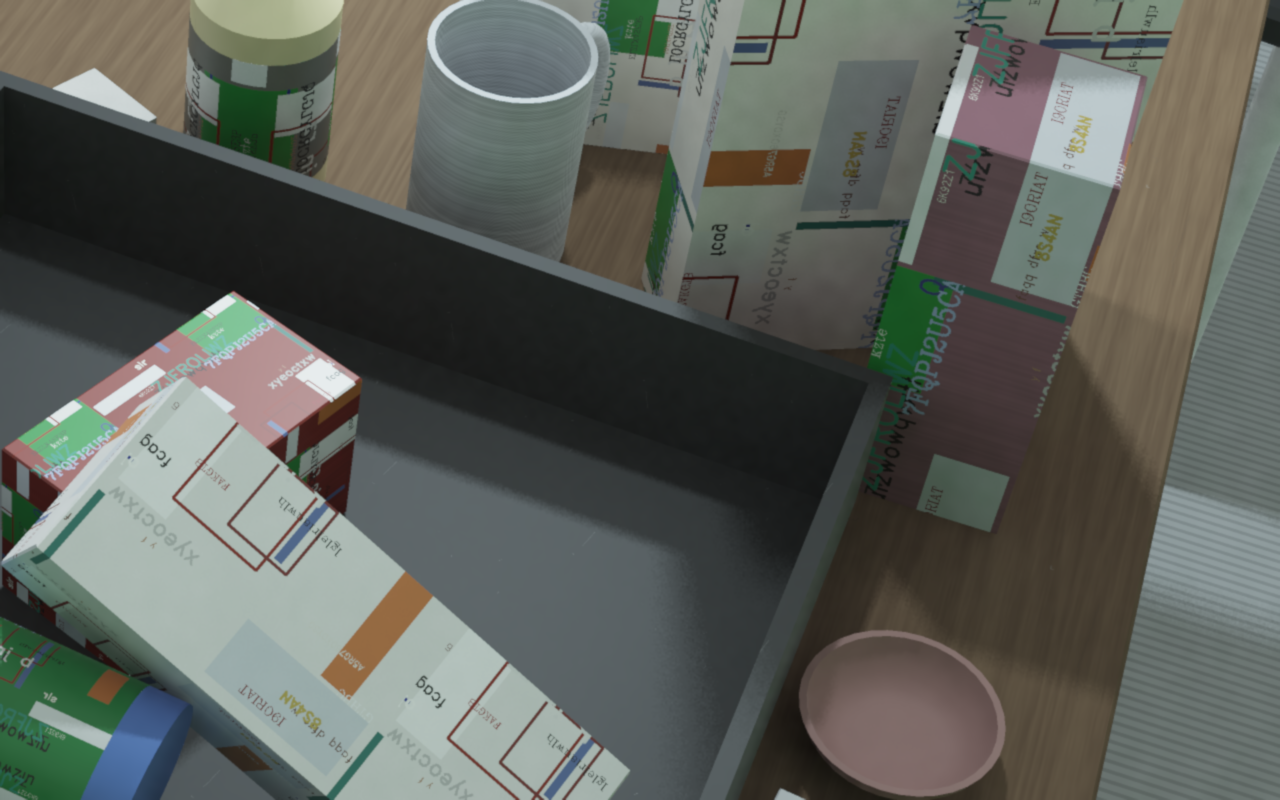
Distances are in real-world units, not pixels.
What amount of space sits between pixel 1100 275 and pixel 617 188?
230 mm

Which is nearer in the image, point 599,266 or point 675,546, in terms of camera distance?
point 675,546

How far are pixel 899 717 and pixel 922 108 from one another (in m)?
0.252

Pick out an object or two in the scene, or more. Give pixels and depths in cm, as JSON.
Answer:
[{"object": "bowl", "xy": [901, 715], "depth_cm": 113.1}]

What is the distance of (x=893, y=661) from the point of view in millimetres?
1139

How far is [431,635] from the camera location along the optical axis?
957 millimetres

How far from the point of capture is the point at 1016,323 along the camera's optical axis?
3.724ft

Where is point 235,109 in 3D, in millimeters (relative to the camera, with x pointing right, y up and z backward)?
(-175, 126, -1241)

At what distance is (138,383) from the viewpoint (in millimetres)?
1088

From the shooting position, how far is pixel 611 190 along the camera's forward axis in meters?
1.334

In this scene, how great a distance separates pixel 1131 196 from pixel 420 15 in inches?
14.06

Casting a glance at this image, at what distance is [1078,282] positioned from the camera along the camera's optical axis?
43.82 inches

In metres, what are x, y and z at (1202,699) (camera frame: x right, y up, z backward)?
(0.419, -0.223, -2.138)

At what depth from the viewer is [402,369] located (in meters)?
1.226

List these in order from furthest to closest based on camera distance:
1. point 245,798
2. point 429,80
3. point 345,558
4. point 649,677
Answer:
1. point 429,80
2. point 649,677
3. point 245,798
4. point 345,558

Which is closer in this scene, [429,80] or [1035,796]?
[1035,796]

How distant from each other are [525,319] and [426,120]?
10.3 centimetres

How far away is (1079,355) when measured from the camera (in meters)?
1.303
